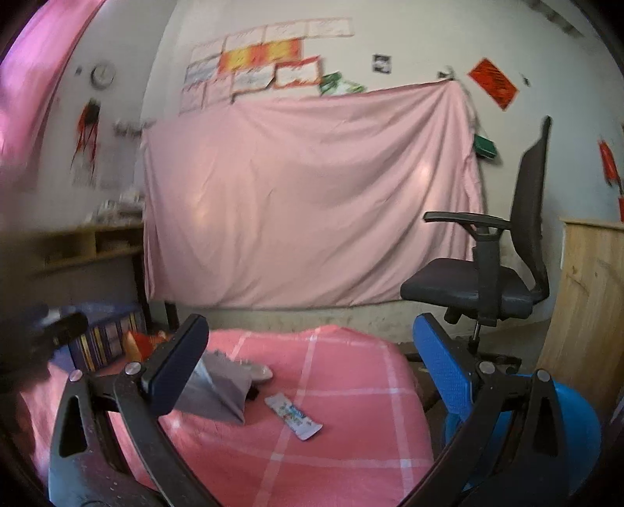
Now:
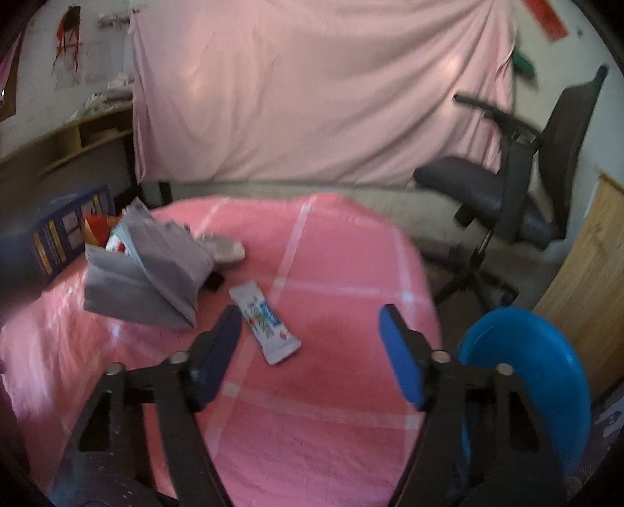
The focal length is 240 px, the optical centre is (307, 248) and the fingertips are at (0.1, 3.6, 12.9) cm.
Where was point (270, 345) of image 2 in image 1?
[301, 429]
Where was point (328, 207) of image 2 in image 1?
[330, 336]
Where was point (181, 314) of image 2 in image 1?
[234, 413]
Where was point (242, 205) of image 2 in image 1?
[262, 338]
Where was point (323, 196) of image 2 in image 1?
[325, 328]
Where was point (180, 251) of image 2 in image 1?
[232, 373]
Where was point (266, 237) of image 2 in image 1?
[286, 362]
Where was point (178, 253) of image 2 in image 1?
[230, 373]
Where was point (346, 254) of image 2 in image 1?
[347, 369]
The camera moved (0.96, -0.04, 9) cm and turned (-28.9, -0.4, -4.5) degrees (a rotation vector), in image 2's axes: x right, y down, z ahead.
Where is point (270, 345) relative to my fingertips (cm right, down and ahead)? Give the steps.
Same point in image 1: (301, 429)
Lens distortion: too large to triangulate
Depth by eye ≈ 14.1 cm
Right of the camera ≈ -2.3 cm
Down from the camera ≈ 6.1 cm
From the fingertips = (right, down, depth) - fingertips = (-2.3, 6.1, 14.1) - (0.1, 3.6, 12.9) = (-2.4, 2.5, 1.2) cm
Would closing now pinch that exact spot? no
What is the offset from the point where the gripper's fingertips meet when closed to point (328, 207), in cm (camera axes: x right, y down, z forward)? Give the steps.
Same point in image 1: (330, 336)
Lens distortion: small
Corrected for the turn = (330, 336) rotated by (28.9, 0.4, 4.5) degrees = (329, 213)
Shift in y = 213 - 207 = 6 px, too small to triangulate
Depth by eye ≈ 26.5 cm
Right of the camera = (x - centre x) × depth / focal length = (328 - 307) × 26.5 / 240 = 2.3 cm
Down from the camera = (y - centre y) × depth / focal length = (207 - 248) × 26.5 / 240 = -4.5 cm
From the fingertips = (right, down, depth) - fingertips = (2.3, -4.5, 26.5) - (0.1, 3.6, 12.9) = (2.2, -8.1, 13.6) cm
Would closing now pinch that exact spot? no
